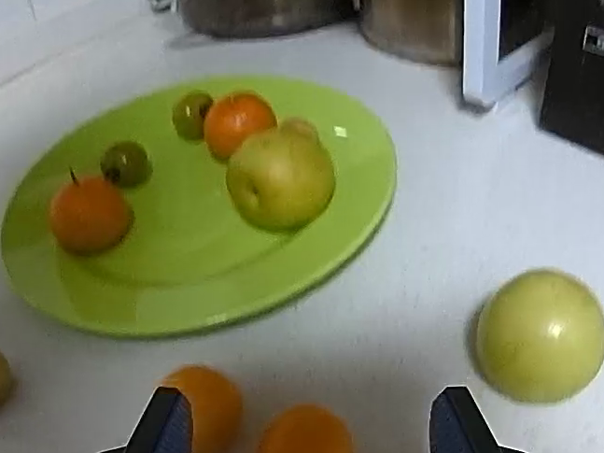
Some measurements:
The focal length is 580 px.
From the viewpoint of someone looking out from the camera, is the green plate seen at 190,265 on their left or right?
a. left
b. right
a.
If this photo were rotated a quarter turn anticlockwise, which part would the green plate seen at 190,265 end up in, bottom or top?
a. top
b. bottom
b.
